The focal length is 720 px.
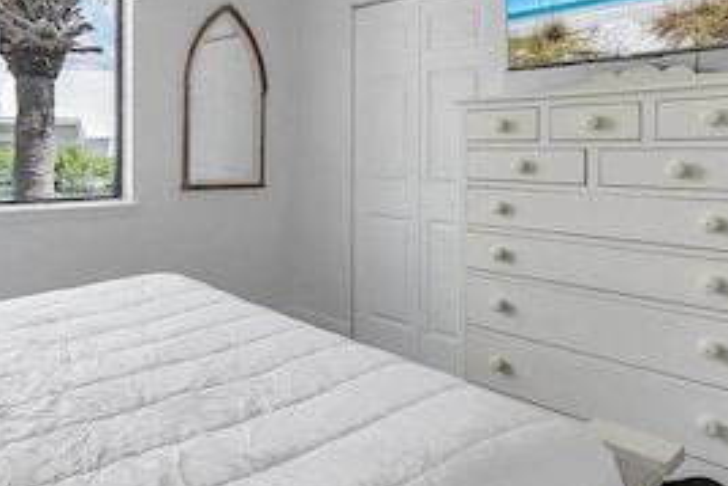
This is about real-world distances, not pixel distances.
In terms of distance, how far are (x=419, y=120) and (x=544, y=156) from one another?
1.22 m

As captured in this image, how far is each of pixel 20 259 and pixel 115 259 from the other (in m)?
0.51

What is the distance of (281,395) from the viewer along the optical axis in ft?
4.46

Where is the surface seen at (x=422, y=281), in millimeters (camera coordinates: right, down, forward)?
(272, 209, 3937)

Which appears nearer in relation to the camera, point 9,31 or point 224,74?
point 9,31

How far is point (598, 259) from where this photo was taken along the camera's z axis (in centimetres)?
265

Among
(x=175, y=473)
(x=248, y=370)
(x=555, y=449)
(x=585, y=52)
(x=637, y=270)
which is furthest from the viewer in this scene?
(x=585, y=52)

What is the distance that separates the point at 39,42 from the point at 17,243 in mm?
1005

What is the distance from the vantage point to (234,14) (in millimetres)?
4100

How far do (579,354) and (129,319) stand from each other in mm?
1630

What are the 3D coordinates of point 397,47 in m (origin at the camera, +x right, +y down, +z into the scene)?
(0.14, -1.05, 3.96)

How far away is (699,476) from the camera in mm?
2484

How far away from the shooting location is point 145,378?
55.7 inches

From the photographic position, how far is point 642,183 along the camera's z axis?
8.35ft

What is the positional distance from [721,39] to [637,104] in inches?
16.5

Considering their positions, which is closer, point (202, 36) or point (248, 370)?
point (248, 370)

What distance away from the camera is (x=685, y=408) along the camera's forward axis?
2.46 metres

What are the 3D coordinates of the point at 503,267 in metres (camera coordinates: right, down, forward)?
(0.51, 0.10, 2.91)

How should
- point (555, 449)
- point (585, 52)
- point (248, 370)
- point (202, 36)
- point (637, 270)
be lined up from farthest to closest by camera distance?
point (202, 36), point (585, 52), point (637, 270), point (248, 370), point (555, 449)

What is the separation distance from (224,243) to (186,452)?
121 inches

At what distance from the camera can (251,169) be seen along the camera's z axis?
427 cm

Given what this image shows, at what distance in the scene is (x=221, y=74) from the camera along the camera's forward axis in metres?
4.07
